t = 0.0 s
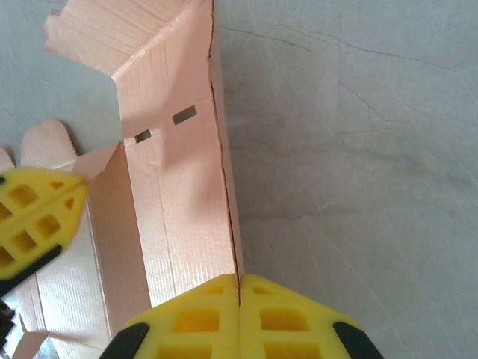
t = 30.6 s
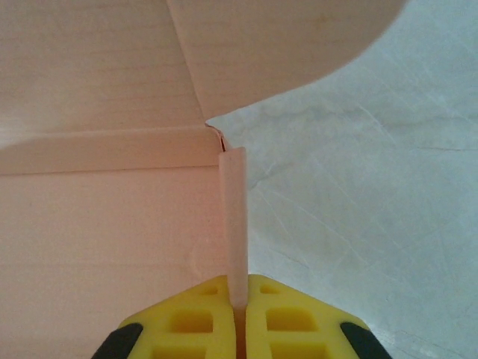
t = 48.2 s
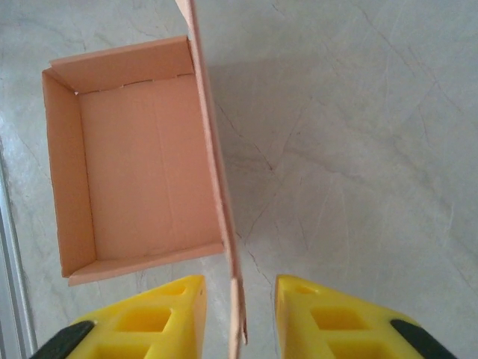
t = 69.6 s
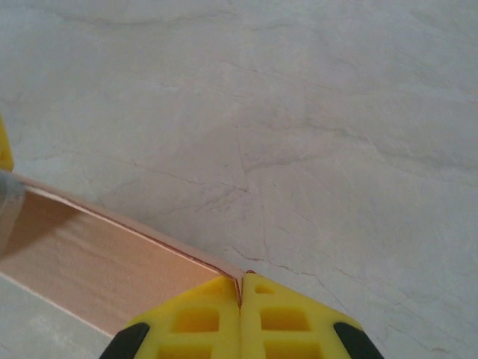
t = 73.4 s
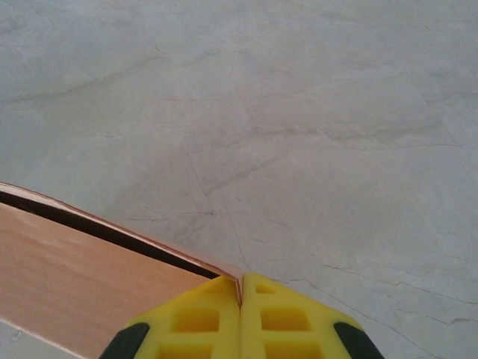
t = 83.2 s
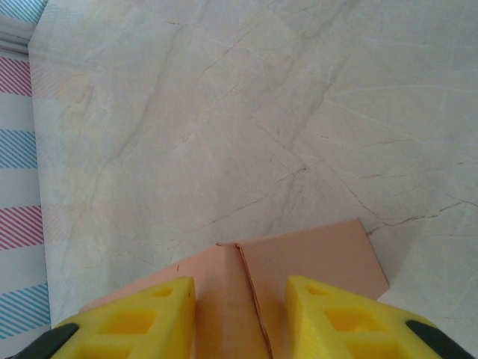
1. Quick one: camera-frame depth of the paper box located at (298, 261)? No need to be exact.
4in
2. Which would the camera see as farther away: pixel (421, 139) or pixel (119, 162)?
pixel (119, 162)
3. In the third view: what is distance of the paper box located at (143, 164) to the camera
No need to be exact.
10in
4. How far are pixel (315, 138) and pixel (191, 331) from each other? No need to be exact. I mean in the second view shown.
5in
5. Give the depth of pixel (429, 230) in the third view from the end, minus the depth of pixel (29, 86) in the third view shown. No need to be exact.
-4in
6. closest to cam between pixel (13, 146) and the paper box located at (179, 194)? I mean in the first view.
the paper box located at (179, 194)
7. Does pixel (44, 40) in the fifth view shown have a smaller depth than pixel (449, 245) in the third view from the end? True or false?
false
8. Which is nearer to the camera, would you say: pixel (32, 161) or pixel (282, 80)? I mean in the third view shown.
pixel (282, 80)
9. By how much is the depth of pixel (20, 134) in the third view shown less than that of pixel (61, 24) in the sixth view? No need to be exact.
7in
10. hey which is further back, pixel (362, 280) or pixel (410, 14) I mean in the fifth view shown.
pixel (410, 14)
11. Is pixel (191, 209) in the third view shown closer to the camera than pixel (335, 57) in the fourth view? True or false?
true
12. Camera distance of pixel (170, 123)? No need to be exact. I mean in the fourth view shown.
10in
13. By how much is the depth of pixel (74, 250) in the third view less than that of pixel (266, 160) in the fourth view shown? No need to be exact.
2in
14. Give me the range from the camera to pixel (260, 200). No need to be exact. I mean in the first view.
6in
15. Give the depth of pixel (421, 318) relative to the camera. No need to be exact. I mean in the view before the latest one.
7in
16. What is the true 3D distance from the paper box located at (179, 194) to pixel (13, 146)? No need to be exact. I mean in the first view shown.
8in
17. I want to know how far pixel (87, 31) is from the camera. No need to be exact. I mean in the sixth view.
17in
